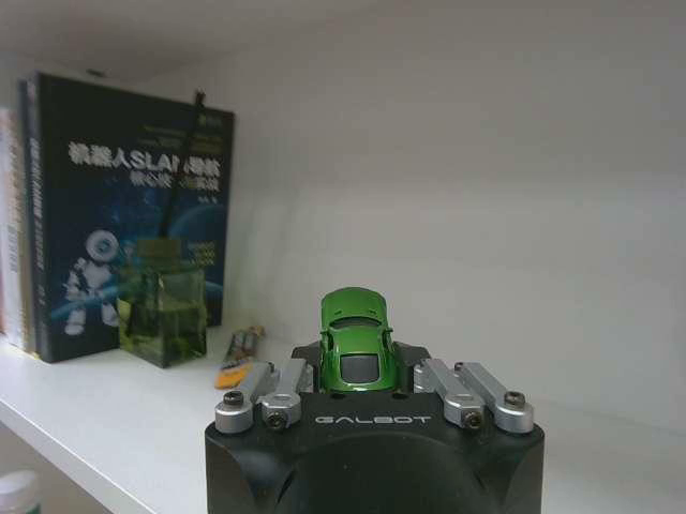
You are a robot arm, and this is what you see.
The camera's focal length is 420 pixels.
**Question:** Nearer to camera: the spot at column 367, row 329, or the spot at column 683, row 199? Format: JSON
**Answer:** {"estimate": "spot at column 367, row 329"}

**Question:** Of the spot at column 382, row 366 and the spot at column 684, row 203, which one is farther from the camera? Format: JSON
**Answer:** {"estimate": "spot at column 684, row 203"}

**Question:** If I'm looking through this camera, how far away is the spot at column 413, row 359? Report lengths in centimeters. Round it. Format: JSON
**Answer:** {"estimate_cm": 19}

